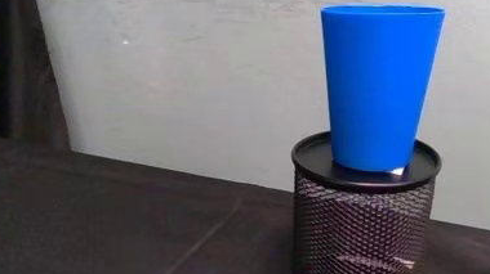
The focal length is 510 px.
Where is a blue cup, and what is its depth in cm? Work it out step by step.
Location: (379, 46)
Edges: (328, 88), (426, 88)
Apparent size = 426 - 328 = 98 px
True size: about 5.0 cm
Distance from the camera = focal length * true size / apparent size = 510 * 5.0 / 98 = 26.0 cm
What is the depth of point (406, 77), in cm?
24.9
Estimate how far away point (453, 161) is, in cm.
67.3
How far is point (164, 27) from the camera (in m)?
0.793
